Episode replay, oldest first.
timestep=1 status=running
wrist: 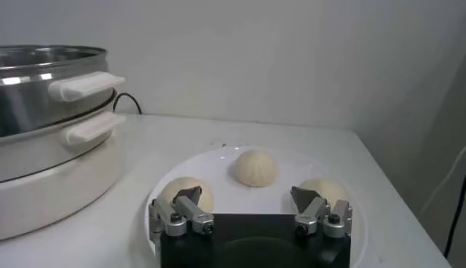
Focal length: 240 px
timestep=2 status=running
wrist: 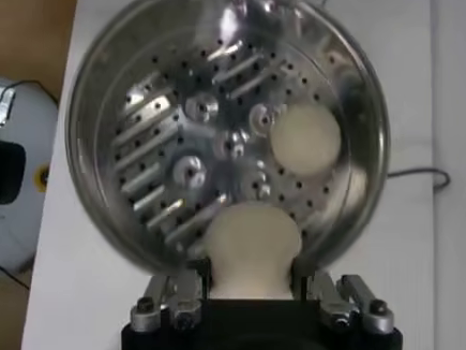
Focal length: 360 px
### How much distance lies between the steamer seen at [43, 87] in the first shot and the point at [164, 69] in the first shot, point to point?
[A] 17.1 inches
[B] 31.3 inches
A

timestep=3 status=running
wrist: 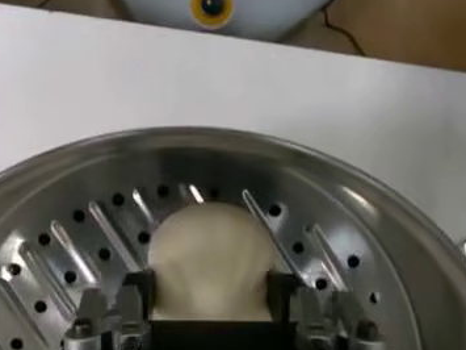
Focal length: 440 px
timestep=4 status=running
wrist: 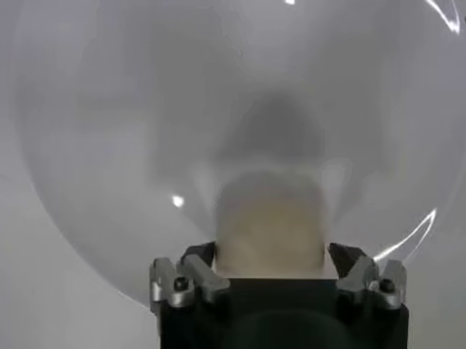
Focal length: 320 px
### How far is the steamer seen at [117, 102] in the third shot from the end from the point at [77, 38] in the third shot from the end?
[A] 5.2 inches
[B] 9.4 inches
B

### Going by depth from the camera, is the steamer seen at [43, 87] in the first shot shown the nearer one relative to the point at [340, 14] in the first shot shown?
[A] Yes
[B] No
A

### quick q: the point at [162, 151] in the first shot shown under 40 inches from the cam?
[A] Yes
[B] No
A

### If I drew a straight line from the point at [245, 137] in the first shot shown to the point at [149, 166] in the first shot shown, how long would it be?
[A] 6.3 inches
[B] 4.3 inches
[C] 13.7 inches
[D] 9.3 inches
D

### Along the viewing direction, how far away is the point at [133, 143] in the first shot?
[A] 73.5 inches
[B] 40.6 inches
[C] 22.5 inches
C

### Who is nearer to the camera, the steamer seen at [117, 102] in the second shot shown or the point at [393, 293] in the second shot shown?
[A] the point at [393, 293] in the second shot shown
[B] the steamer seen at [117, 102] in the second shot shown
B

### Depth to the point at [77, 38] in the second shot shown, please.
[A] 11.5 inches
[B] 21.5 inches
B

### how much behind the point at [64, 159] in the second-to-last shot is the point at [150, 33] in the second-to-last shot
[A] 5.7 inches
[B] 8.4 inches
B

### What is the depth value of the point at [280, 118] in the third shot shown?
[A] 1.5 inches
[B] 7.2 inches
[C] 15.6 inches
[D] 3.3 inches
C

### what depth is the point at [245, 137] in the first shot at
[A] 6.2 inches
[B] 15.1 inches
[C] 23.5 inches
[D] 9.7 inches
C

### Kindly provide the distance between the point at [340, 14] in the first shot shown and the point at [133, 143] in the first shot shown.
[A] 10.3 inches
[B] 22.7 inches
B

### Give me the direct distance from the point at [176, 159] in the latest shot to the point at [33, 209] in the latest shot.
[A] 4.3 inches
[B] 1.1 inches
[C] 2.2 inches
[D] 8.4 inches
A

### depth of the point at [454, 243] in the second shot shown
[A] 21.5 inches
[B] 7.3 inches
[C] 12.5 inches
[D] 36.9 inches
A

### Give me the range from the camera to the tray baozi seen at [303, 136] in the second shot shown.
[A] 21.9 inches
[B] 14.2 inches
B

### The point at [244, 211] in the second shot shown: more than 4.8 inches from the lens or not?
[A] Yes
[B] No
A

